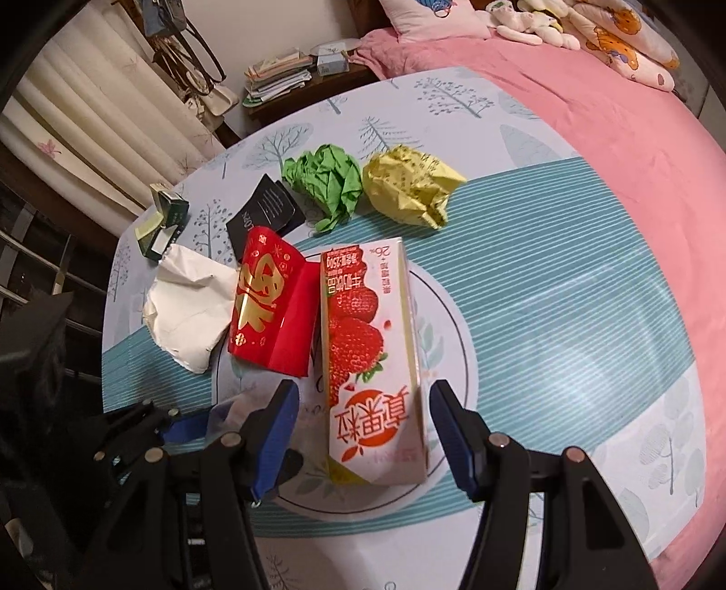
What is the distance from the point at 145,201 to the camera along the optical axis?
441 millimetres

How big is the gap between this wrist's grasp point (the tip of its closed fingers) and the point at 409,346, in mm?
29

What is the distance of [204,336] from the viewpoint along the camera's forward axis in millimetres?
175

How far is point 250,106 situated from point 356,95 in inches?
27.31

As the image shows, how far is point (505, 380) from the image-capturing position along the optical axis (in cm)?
15.3

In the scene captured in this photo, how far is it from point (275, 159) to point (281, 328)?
21.5 centimetres

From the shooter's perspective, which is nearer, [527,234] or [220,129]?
[527,234]

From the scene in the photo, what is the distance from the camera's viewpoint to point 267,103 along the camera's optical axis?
0.699 metres

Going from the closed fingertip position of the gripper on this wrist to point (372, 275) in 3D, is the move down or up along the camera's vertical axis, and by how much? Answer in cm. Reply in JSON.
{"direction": "up", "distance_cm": 5.6}

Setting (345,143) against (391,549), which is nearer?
(391,549)

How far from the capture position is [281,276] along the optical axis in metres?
0.186

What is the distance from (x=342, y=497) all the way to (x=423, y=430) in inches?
3.29

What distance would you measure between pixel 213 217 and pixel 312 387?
228 millimetres

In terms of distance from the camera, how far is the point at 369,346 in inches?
5.47

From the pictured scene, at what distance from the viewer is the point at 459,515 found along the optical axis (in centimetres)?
13.2

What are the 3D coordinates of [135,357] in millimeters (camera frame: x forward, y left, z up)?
(243, 270, -55)

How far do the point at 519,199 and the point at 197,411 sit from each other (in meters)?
0.283

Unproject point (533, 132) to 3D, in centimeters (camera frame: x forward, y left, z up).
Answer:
(20.8, -17.9, 19.0)

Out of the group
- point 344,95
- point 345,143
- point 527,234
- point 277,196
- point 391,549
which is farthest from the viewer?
point 344,95

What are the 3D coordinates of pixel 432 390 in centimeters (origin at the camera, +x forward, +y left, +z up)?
(11.8, -3.0, -3.5)

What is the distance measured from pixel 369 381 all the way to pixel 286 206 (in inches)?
6.62

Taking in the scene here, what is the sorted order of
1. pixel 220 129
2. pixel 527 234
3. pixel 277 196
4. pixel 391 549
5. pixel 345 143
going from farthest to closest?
pixel 220 129 > pixel 345 143 > pixel 277 196 > pixel 527 234 > pixel 391 549

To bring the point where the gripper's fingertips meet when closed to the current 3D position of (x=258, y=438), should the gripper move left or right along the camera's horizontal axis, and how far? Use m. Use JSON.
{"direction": "left", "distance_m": 0.035}

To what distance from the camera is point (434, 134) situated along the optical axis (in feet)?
0.761

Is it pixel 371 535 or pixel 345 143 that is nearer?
pixel 371 535

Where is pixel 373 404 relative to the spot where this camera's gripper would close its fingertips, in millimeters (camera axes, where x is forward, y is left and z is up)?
(0, -3, -9)

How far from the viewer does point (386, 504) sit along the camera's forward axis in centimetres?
14.6
